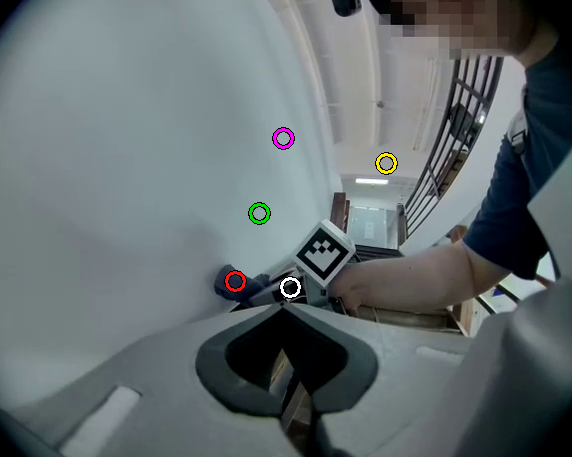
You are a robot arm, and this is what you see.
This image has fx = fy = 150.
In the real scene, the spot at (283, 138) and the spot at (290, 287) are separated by 45.6cm, point to point.
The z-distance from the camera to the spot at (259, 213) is 38.5cm.
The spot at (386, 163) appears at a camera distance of 361.2cm.
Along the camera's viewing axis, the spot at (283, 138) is 45.9cm out.
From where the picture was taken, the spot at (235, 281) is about 25.1cm away.
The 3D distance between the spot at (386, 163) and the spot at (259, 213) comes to 473.2cm.
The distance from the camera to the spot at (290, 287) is 22.4cm.
